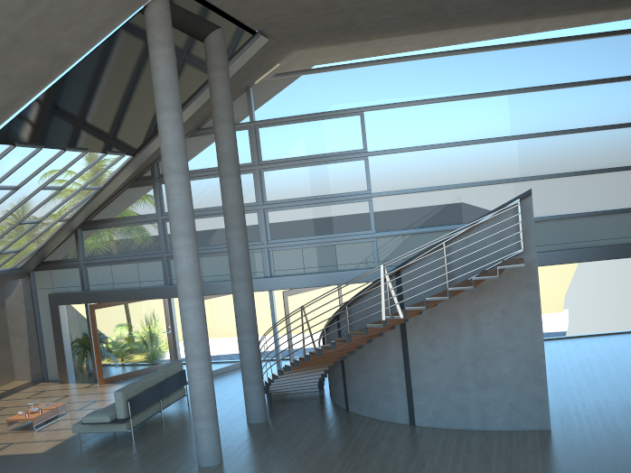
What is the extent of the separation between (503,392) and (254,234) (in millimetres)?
7775

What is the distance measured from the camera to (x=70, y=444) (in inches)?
550

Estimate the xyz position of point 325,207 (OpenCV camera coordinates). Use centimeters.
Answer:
(23, -64, 1777)

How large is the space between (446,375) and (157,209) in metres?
8.94

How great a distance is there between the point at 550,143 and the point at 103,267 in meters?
10.8

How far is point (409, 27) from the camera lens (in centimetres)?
1641

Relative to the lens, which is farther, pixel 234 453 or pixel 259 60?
pixel 259 60

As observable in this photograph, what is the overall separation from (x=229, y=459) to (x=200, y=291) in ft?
8.69

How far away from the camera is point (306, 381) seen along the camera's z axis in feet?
50.0

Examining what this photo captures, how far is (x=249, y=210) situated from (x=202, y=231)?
4.21ft

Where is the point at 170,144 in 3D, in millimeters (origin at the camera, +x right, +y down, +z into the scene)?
(-2108, -1329, 11722)

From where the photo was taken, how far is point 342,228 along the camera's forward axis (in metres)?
17.7

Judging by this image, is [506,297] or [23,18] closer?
[23,18]

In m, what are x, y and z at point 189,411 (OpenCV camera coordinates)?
(-2.48, 3.43, 15.58)

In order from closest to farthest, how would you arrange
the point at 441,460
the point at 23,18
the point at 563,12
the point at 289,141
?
the point at 23,18, the point at 441,460, the point at 563,12, the point at 289,141

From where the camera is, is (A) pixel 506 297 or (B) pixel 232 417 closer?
(A) pixel 506 297

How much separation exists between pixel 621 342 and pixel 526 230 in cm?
752

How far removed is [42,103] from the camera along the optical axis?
12.4 metres

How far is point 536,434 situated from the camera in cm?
1181

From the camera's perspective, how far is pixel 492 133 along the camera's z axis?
1725 cm

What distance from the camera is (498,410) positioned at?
12.2 metres

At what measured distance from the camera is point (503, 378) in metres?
12.1

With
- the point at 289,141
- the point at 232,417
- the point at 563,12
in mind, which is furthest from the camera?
the point at 289,141
